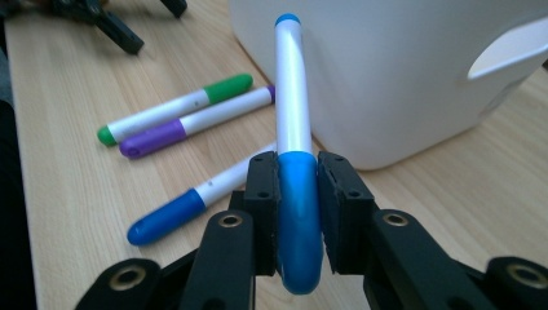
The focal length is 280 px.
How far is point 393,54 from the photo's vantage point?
5.13 inches

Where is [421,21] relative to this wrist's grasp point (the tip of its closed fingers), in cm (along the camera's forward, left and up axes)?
(0.1, -5.2, 6.1)

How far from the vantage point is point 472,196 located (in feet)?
0.674

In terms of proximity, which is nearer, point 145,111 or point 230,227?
point 230,227

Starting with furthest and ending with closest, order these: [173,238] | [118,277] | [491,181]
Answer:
1. [491,181]
2. [173,238]
3. [118,277]

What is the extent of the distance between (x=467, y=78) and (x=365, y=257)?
125 mm

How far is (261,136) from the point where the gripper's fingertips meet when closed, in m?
0.123

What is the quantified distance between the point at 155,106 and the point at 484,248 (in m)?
0.271

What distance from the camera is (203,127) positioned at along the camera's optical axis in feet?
0.732

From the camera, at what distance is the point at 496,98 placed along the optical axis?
202 millimetres

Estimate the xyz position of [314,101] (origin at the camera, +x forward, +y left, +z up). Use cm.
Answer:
(20.4, -3.0, 3.9)

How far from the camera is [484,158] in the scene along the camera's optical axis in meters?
0.228

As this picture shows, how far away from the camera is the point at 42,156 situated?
209mm

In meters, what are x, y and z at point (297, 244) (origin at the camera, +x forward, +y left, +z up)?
(0.086, -0.007, -0.028)

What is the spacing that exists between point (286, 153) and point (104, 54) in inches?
10.80

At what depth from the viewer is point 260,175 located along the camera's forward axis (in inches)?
3.50

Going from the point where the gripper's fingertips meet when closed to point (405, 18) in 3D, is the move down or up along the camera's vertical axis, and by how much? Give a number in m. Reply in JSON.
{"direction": "up", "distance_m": 0.064}

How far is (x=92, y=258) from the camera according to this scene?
16.6 centimetres

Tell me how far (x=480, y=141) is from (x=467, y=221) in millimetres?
86

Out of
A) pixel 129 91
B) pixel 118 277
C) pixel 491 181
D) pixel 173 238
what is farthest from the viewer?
pixel 129 91

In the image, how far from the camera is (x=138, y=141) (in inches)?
7.99

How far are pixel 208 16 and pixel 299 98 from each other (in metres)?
0.276

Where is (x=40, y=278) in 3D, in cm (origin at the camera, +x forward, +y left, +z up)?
(15.8, 13.2, -7.0)

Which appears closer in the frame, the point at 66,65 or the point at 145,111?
the point at 145,111

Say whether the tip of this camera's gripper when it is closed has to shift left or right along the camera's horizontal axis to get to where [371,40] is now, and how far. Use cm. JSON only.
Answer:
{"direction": "right", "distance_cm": 3.8}

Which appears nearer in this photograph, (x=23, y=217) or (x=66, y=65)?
(x=23, y=217)

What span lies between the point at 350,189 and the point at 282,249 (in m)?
0.029
